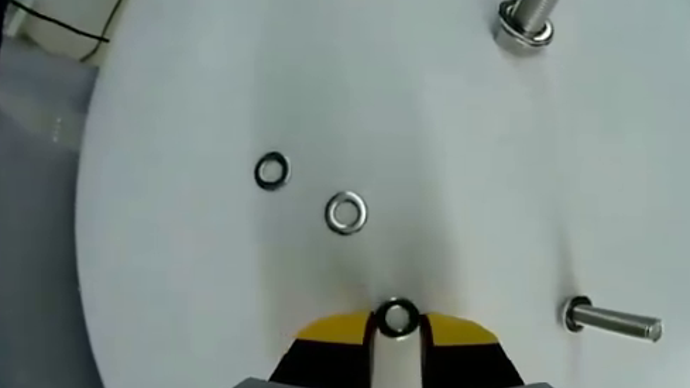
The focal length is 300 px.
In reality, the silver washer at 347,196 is 1.9 centimetres wide.
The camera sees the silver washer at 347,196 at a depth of 13.4 centimetres.
